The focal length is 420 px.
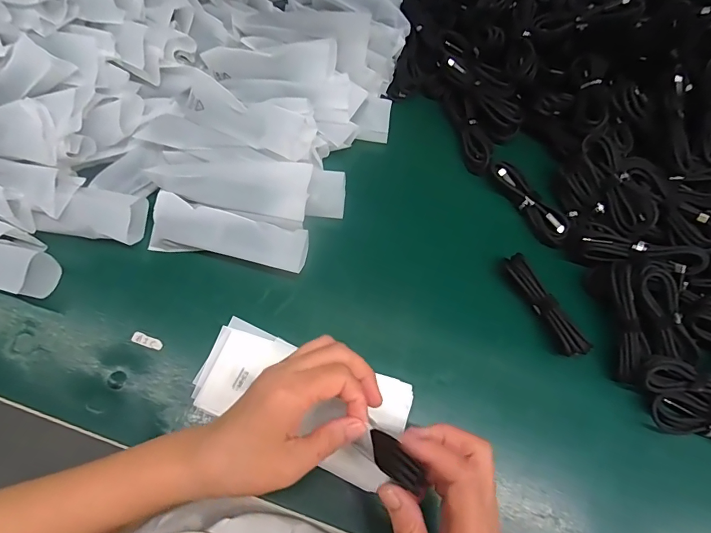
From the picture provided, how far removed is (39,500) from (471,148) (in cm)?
49.5

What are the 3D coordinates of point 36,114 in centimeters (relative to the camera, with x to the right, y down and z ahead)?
(-28.5, -13.6, 37.4)

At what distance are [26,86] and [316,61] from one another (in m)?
0.27

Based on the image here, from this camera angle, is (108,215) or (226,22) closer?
(108,215)

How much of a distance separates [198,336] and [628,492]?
1.337 ft

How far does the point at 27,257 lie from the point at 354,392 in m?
0.32

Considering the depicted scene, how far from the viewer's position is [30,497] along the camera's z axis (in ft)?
0.91

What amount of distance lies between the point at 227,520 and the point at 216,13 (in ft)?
1.68

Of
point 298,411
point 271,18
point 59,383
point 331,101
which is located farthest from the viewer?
point 271,18

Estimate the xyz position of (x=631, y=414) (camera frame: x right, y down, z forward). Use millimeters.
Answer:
(259, 139, 392)

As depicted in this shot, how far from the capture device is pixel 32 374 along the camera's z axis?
373 mm

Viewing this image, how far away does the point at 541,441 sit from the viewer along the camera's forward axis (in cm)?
37.7

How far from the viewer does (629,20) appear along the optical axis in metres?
0.45

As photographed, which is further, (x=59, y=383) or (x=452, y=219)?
(x=452, y=219)

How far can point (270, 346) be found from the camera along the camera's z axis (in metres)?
0.38

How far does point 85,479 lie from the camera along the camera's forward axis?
0.911 feet

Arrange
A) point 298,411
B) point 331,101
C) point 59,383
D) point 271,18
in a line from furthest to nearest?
point 271,18, point 331,101, point 59,383, point 298,411

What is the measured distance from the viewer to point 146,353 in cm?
38.5

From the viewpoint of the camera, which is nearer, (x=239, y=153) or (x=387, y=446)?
(x=387, y=446)

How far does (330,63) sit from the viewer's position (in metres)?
0.43

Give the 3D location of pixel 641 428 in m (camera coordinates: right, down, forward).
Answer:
(0.264, 0.150, 0.386)

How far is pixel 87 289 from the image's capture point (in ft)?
1.34

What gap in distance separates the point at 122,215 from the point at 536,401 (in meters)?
0.43
